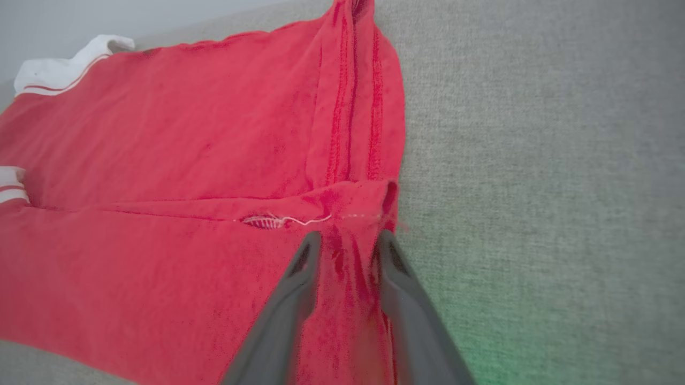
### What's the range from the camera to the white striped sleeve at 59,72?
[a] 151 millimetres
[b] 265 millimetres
[b]

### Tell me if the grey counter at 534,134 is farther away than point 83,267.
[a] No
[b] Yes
[a]

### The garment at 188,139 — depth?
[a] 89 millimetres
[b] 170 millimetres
[b]

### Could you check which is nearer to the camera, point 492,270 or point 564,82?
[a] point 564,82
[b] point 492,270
[b]

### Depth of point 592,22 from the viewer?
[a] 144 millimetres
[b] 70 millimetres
[a]

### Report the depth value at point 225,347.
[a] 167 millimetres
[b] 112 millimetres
[b]

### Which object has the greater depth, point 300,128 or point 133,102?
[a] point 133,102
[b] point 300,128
[a]

